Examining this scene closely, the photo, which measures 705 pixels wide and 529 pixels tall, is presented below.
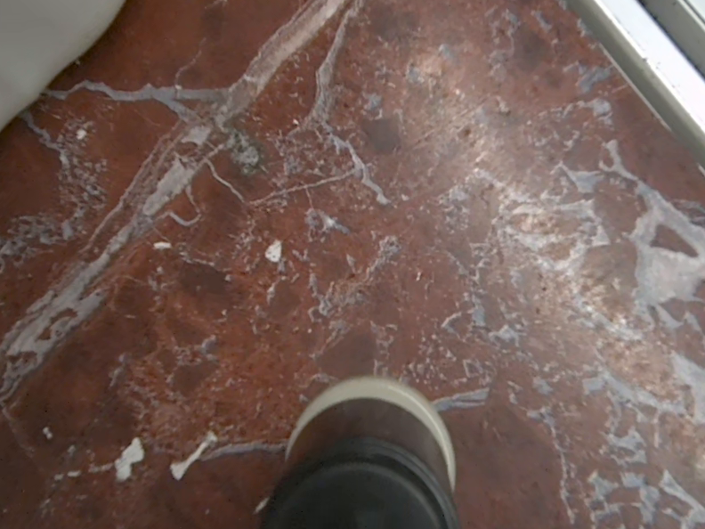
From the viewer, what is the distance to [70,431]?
140 millimetres

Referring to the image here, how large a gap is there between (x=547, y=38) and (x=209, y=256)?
0.099 meters

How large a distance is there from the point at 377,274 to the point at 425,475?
0.224 ft

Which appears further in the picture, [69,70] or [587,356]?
[69,70]

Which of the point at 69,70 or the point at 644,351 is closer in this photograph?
the point at 644,351

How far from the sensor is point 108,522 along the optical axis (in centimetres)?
13.6

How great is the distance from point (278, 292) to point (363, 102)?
4.9 centimetres

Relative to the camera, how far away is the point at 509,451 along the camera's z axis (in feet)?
0.438

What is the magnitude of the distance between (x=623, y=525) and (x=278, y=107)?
12.1 centimetres

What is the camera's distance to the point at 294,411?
13.8 centimetres

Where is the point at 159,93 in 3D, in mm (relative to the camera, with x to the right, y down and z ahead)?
(-49, -41, 155)

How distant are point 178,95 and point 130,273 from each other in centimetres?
4.4

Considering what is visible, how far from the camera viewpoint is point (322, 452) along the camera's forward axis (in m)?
0.079

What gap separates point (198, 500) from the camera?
0.444ft

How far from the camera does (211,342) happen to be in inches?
5.59

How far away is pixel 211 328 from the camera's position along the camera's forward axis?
142 mm

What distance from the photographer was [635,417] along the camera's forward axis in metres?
0.133

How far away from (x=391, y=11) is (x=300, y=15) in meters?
0.024

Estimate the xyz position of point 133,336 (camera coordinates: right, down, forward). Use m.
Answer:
(-0.052, 0.016, 0.143)

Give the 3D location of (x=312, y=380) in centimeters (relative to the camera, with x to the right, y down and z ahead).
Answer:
(-0.9, 2.5, 13.9)
